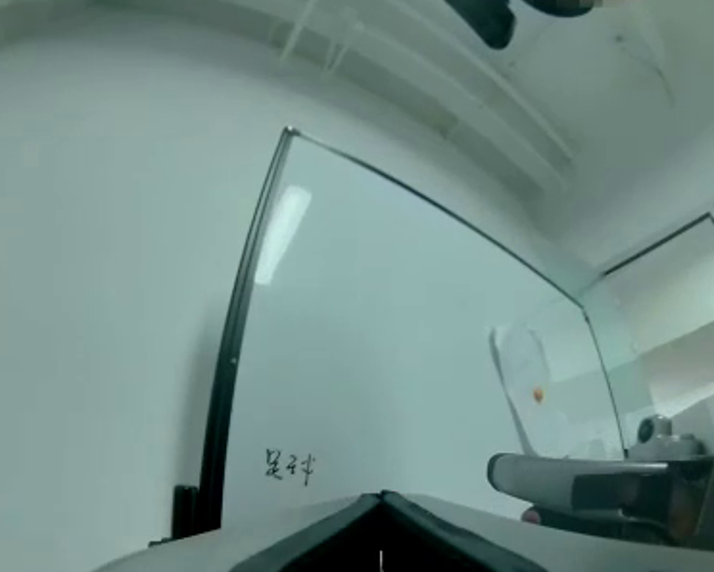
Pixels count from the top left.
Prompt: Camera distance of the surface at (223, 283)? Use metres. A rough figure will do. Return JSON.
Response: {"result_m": 0.67}

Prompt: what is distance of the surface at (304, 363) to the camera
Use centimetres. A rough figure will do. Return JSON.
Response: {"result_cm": 30}

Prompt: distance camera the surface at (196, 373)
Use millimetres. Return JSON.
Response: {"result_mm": 527}

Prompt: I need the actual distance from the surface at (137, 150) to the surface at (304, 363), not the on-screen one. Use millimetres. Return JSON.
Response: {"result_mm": 919}

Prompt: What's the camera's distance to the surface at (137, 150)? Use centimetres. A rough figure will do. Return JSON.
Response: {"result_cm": 76}

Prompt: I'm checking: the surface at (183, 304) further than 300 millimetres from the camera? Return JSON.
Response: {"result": true}

